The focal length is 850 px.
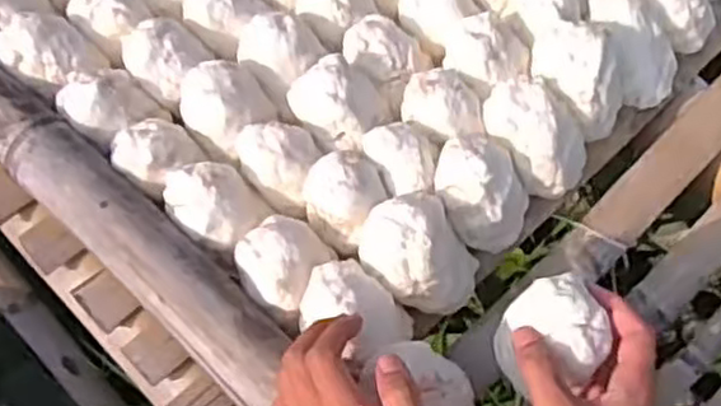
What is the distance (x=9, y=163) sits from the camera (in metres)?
0.64

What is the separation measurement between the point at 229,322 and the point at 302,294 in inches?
2.33

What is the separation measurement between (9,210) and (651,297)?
52.9 cm

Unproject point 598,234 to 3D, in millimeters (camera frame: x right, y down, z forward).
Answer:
(199, 27, 722)

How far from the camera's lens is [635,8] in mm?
738

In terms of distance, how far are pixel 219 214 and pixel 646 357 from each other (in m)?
0.31

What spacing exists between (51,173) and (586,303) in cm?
39.4

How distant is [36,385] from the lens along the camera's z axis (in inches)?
48.54

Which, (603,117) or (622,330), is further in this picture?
(603,117)

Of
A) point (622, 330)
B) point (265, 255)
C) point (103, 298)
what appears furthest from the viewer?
point (103, 298)

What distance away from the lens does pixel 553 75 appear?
2.292ft

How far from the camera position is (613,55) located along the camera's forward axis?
712 millimetres

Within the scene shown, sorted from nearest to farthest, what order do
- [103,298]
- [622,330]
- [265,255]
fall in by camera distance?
[622,330] → [265,255] → [103,298]

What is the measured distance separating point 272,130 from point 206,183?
0.222 feet

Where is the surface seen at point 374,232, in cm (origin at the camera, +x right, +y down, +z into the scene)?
(1.0, 2.2, 63.1)

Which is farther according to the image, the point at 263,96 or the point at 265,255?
the point at 263,96

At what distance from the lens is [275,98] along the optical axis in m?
0.70

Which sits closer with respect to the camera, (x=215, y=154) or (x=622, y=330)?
(x=622, y=330)

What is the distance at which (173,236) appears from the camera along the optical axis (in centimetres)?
61.7

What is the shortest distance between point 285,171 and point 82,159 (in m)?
0.16

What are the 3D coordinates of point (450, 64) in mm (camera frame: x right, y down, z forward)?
(76, -116, 722)

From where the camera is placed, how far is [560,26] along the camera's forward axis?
27.69 inches

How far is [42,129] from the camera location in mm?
639
